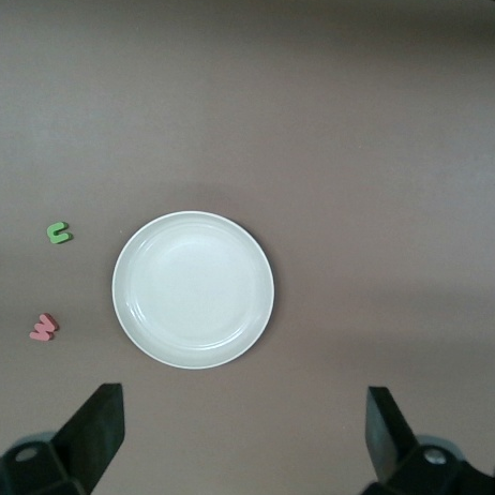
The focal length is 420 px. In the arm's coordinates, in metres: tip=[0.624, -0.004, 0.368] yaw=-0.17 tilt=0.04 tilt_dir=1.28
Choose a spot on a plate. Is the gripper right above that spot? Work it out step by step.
Plate: pixel (193, 278)
Spot straight below the gripper: (263, 270)
Offset right in the image ≈ -0.090 m
Offset up in the image ≈ -0.010 m
Image right, in the arm's axes = (cos(yaw), sin(yaw)) = (cos(-0.17), sin(-0.17)) = (0.986, -0.169)
Image up, in the arm's axes = (-sin(yaw), cos(yaw)) = (0.169, 0.986)
Move = offset right × image right + offset up × image up = -0.090 × (0.986, -0.169) + (-0.010) × (0.169, 0.986) = (-0.090, 0.005) m
New position = tip + move = (0.624, -0.004) + (-0.090, 0.005) = (0.534, 0.001) m
Length of the move = √((-0.090)² + 0.005²) = 0.090 m
Lined up (within 0.02 m)? 0.090 ≥ 0.02, so no
